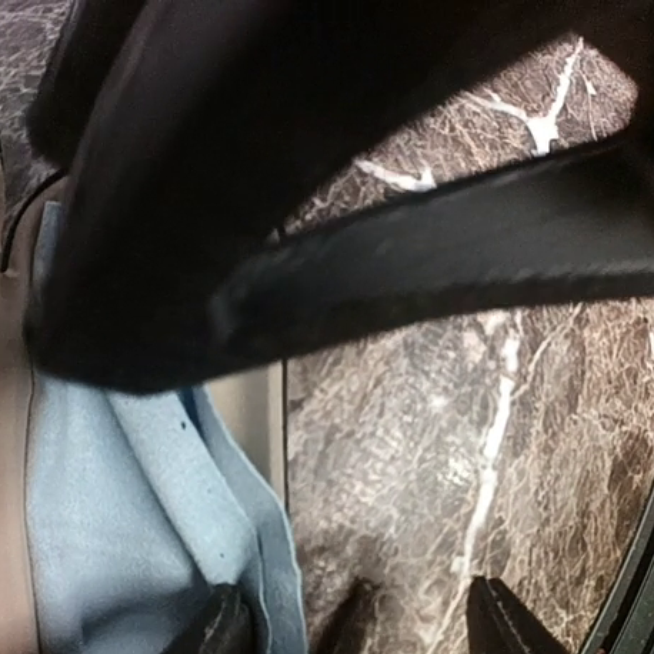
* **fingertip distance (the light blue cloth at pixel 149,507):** 2.0 in.
